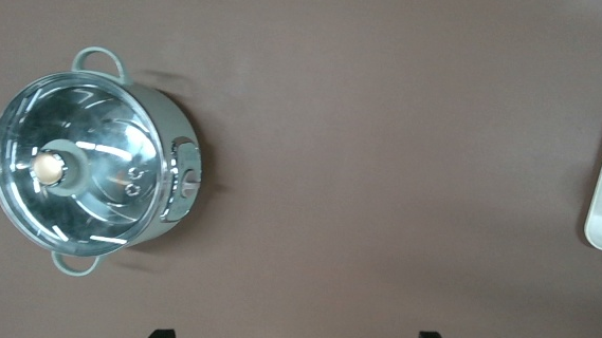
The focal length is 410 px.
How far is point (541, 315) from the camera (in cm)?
63.6
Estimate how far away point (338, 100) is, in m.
0.62
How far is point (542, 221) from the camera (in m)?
0.62
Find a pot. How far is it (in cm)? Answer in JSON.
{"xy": [127, 157], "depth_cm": 59.2}
